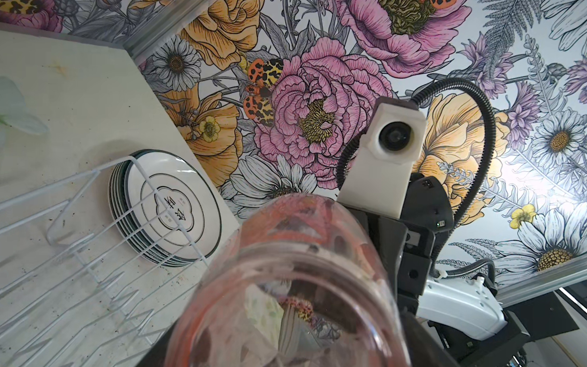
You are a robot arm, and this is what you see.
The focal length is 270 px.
point column 438, row 197 depth (from camera) - 267 millimeters
sensor-to-point column 149, row 302 distance - 394 millimeters
larger camera distance point column 415, row 230 or point column 115, row 331 - Point column 115, row 331
range to point column 182, row 69 - 676 millimeters
point column 189, row 64 z-depth - 671 millimeters
point column 408, row 365 depth from viewpoint - 63 millimeters
